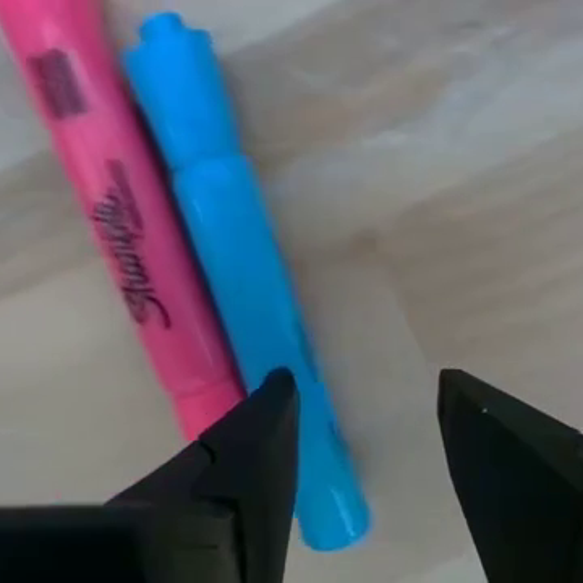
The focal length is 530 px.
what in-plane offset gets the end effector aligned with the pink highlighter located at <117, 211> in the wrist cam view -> left 5.0 cm / up 3.6 cm
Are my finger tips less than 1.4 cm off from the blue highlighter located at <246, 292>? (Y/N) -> N
